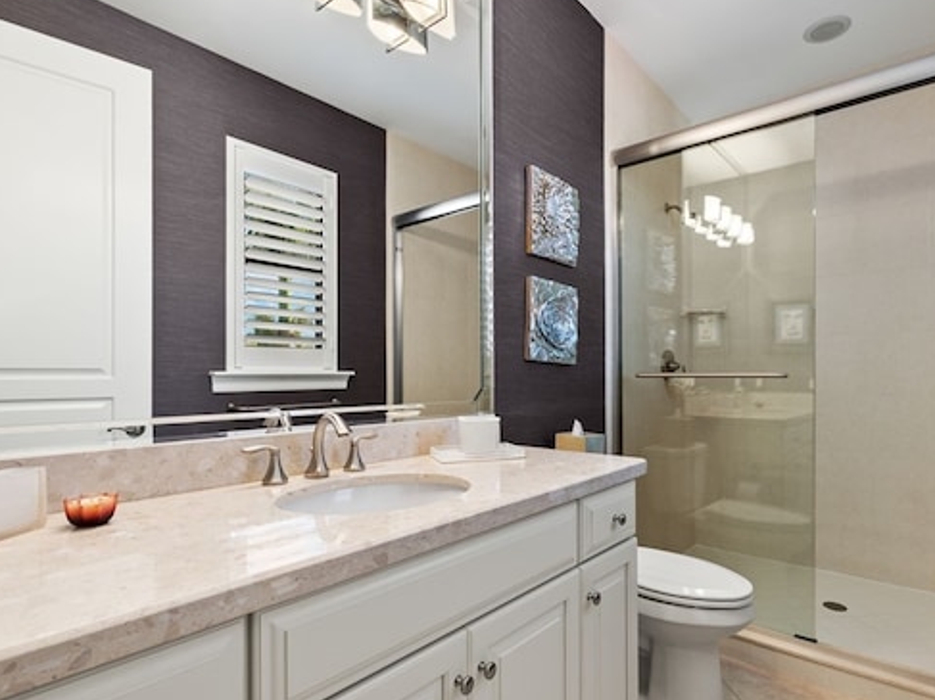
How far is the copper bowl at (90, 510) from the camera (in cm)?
78.2
